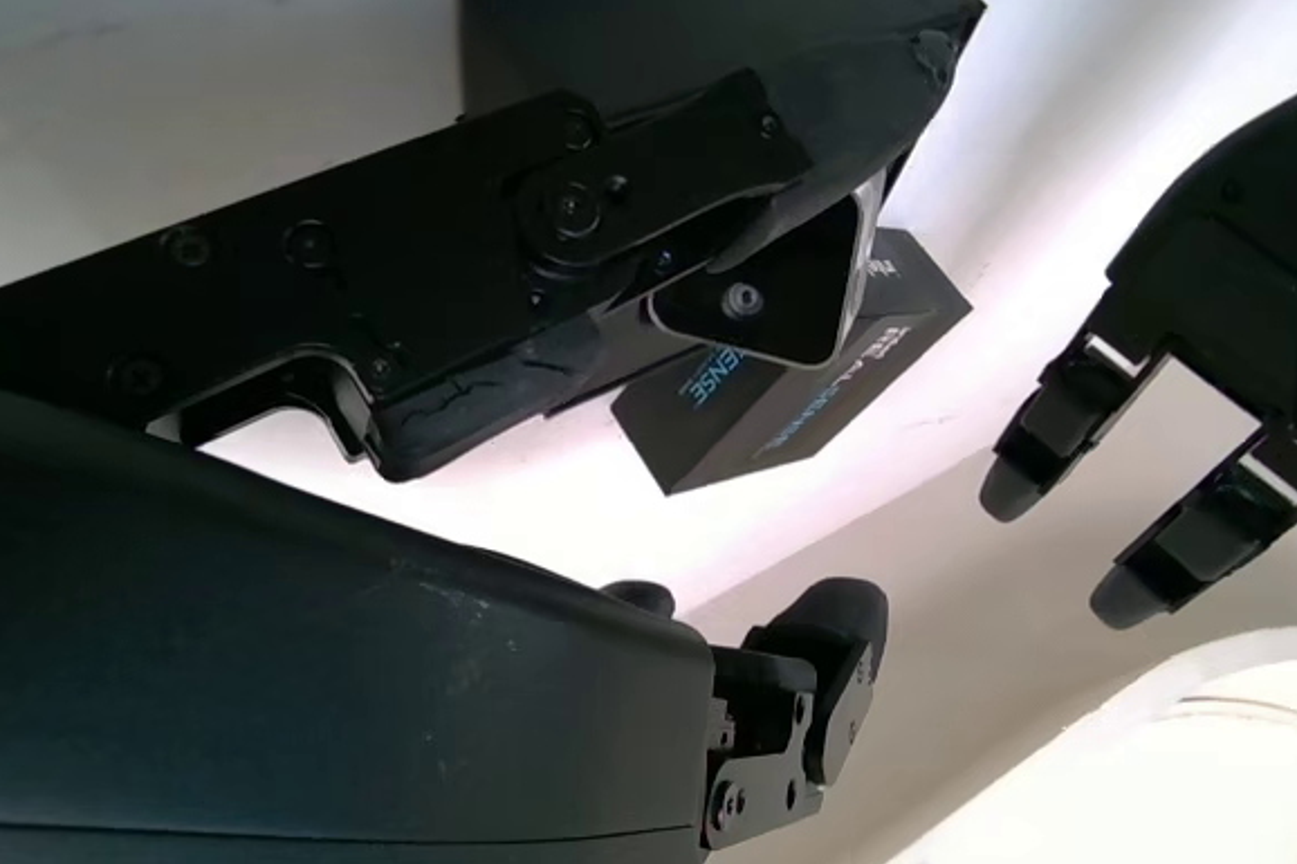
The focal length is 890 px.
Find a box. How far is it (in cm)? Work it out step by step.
Position in the image: (721, 416)
Edge pixels: (647, 465), (945, 281)
Size in the image = √((945 − 647)² + (465 − 281)²) = 350 px
True size ≈ 11.6 cm
Depth = focal length × true size ÷ size in the image = 890 × 11.6 ÷ 350 = 29.5 cm
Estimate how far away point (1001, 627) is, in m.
0.968
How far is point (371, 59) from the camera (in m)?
0.137
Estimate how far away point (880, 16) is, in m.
0.143
